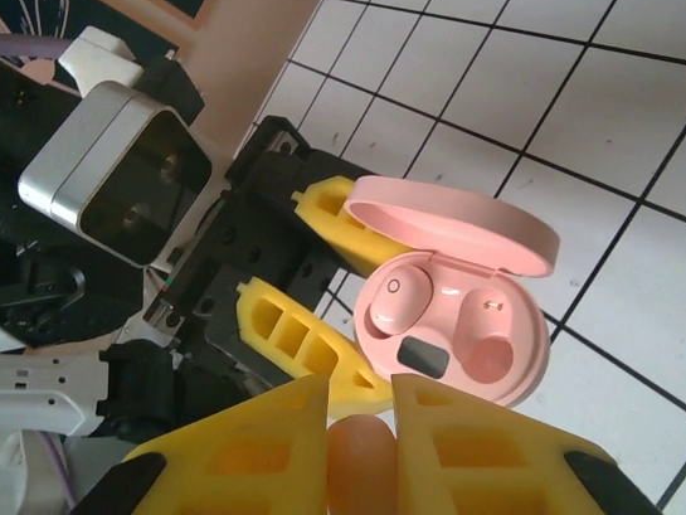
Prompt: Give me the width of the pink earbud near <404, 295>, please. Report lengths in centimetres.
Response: roughly 1.4 centimetres

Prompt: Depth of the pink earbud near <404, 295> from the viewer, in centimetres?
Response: roughly 14.5 centimetres

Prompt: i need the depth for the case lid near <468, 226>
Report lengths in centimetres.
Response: roughly 11.6 centimetres

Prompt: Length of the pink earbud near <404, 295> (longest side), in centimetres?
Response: roughly 2.2 centimetres

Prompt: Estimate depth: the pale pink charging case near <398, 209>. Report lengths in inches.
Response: roughly 5.2 inches

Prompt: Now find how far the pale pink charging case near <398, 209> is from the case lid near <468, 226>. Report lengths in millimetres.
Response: roughly 22 millimetres

